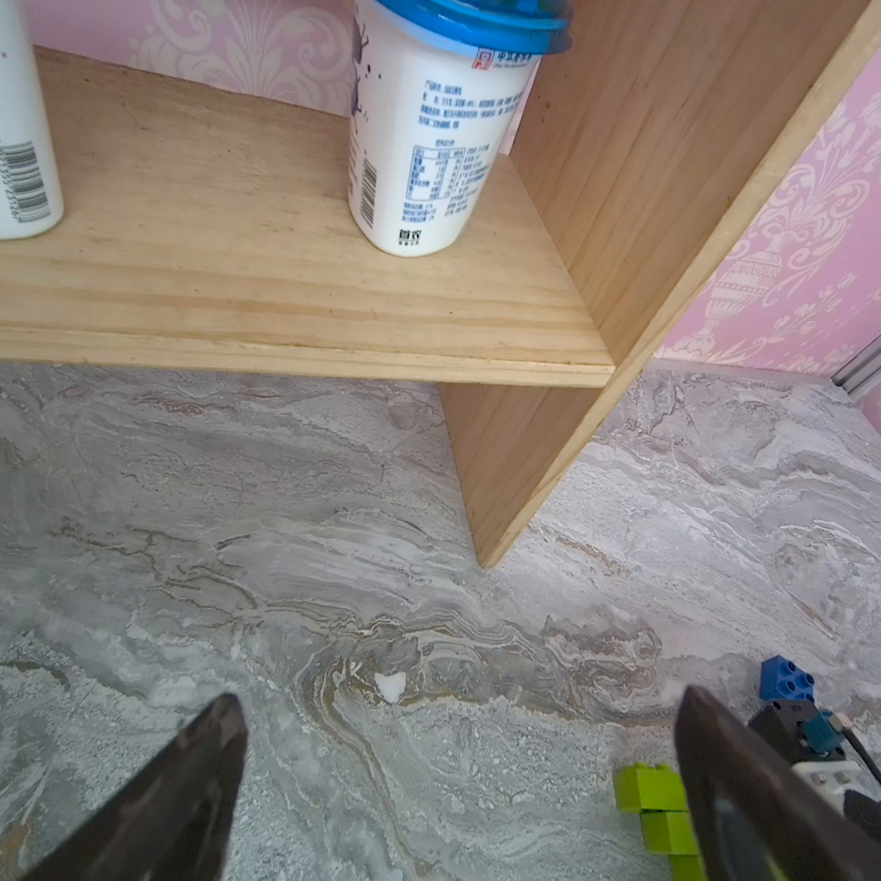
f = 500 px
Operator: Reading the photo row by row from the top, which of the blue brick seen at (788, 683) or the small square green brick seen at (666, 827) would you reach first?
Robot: the blue brick
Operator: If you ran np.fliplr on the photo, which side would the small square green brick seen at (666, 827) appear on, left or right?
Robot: left
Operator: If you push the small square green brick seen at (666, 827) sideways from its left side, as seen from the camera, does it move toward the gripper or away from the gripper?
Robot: away from the gripper
